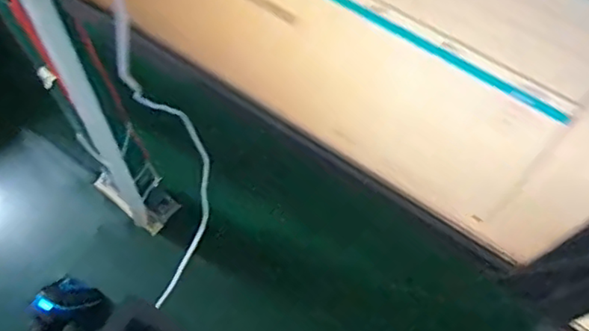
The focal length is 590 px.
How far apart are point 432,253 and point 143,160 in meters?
0.376

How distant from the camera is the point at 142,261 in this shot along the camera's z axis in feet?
2.749

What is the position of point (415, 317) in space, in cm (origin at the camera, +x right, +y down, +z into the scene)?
(11.9, 15.1, 58.6)

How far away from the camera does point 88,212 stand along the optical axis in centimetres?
83.2

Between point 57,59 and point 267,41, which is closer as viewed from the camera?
point 267,41

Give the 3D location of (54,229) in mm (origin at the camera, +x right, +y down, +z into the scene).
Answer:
(-340, 89, 812)

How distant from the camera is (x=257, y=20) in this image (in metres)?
0.445

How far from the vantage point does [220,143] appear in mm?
668

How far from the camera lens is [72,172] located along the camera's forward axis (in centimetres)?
86.4

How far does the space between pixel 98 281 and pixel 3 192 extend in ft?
0.635

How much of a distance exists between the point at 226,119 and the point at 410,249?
0.802 ft

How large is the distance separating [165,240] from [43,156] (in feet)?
0.739

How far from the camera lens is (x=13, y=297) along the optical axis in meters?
0.751

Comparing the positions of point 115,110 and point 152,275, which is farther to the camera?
point 152,275

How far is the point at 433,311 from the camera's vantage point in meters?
0.584

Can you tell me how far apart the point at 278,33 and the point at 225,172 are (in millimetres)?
253

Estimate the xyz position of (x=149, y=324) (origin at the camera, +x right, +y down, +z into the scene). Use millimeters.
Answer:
(-144, 158, 572)

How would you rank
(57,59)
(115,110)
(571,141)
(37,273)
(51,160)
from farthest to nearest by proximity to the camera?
1. (51,160)
2. (37,273)
3. (115,110)
4. (57,59)
5. (571,141)

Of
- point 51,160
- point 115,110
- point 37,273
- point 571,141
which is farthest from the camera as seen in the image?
point 51,160

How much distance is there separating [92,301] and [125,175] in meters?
0.170

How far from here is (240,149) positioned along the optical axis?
670 millimetres

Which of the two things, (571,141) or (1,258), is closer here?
(571,141)

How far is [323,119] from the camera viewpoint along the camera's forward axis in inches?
19.26
